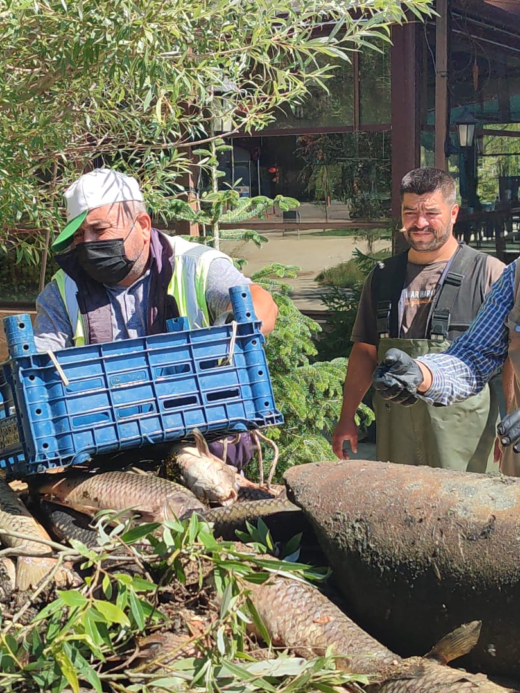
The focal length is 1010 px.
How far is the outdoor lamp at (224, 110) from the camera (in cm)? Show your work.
Opposite edges: (228, 79), (223, 132)
True size ≈ 32.0 cm
Size in the image = √((228 − 223)² + (132 − 79)²) = 53 px
Distance = focal length × true size ÷ size in the image = 1010 × 32.0 ÷ 53 = 609.8 cm
